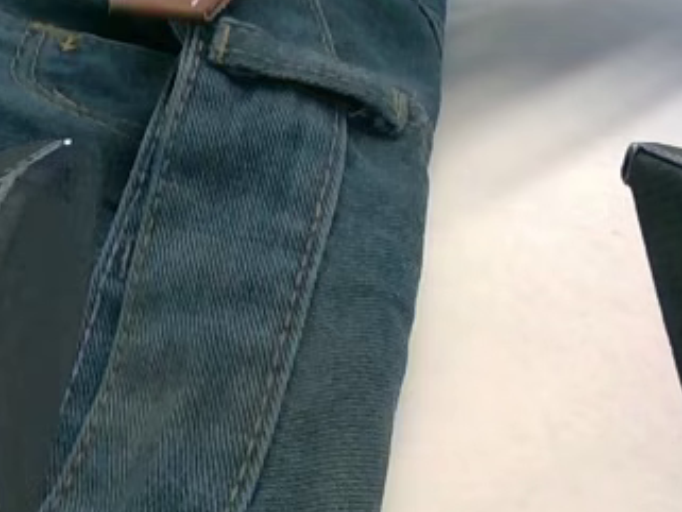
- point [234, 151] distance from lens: 20.0 centimeters
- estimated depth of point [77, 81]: 21.6 centimeters
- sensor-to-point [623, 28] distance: 29.0 centimeters
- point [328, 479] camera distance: 16.4 centimeters
